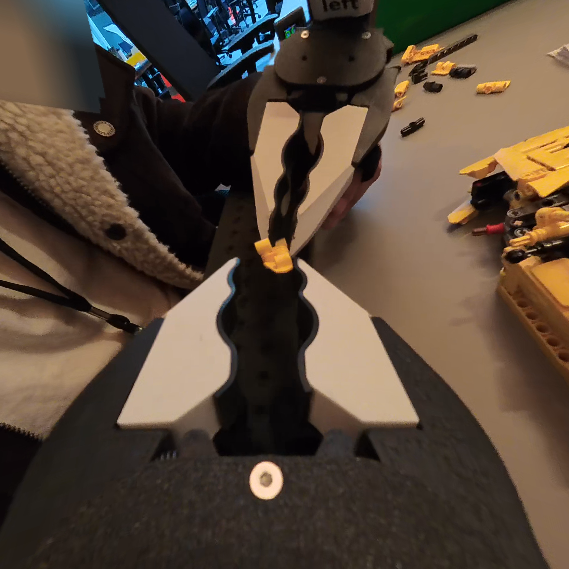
lens-to-spot at x=210, y=61 distance (inches):
46.2
distance camera to the spot at x=145, y=254 (inches):
8.8
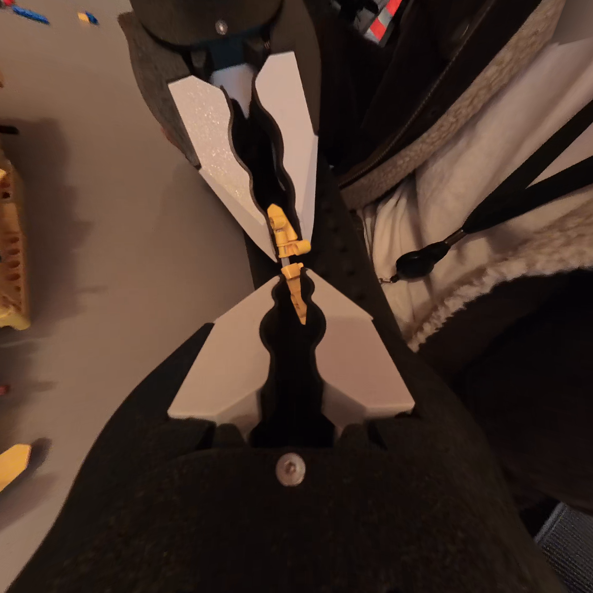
lens-to-spot at x=0, y=267 distance (inches):
4.6
distance camera to the spot at x=257, y=147 (inches):
9.3
